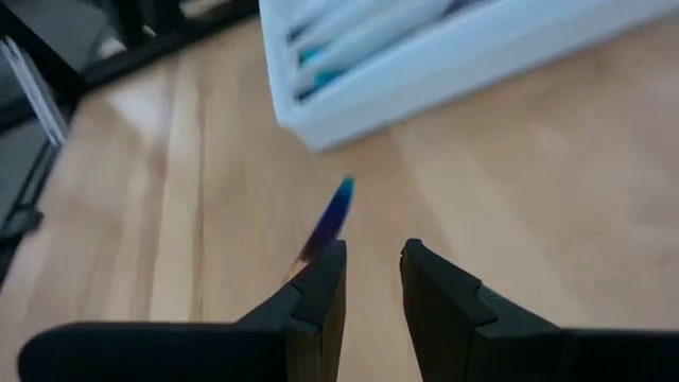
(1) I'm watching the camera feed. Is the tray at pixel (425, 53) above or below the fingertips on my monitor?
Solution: above
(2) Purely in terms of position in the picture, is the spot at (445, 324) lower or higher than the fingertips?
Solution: lower
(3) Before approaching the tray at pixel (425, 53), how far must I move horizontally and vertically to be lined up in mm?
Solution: right by 61 millimeters, up by 65 millimeters
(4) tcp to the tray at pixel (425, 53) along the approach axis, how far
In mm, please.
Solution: 219 millimeters
